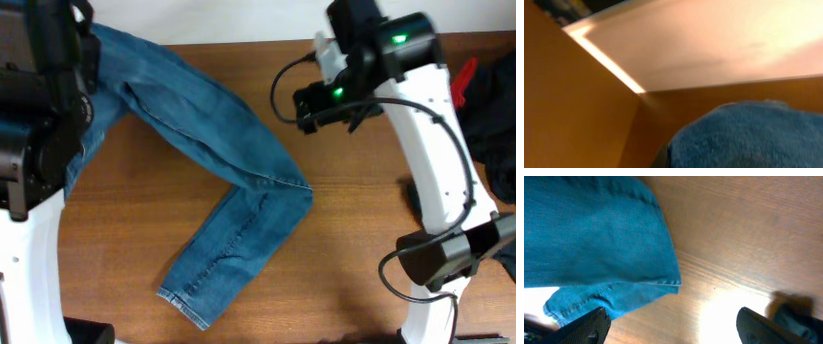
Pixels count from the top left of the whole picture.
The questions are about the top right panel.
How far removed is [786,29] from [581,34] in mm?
606

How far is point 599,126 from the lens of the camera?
69.6 cm

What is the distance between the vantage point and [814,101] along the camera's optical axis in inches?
21.22

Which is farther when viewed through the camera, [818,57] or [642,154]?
[642,154]

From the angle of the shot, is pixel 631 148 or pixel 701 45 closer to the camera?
pixel 701 45

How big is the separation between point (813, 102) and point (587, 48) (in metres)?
0.72

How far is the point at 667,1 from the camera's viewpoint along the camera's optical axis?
47.8cm

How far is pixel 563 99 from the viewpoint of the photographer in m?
0.59

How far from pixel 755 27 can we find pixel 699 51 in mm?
175

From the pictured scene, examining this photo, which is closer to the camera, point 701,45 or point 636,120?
point 701,45

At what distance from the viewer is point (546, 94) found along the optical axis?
0.55m

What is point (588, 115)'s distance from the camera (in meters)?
0.66

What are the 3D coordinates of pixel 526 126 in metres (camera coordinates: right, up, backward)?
(-0.370, -0.108, -0.506)

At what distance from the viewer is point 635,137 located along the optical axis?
2.592ft

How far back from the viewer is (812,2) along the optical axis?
39.5cm

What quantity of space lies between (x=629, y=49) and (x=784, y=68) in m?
0.49

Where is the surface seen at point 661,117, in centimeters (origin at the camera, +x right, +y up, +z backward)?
(-4.7, -13.1, -78.3)
